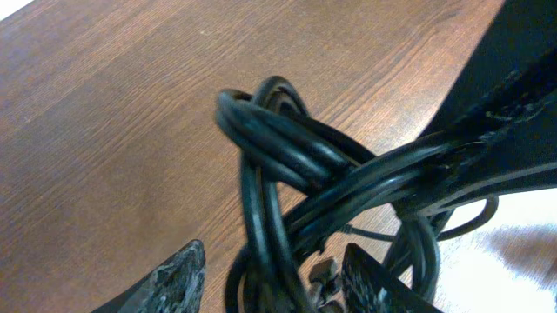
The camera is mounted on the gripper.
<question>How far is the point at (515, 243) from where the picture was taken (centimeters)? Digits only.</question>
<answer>32.7</answer>
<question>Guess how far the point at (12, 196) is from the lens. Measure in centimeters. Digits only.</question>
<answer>31.3</answer>
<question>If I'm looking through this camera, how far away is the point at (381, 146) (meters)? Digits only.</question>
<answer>0.350</answer>
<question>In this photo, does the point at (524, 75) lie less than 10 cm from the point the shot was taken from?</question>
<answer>yes</answer>
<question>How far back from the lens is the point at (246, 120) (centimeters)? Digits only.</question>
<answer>8.1</answer>
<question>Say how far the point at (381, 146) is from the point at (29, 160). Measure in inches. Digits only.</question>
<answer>16.5</answer>
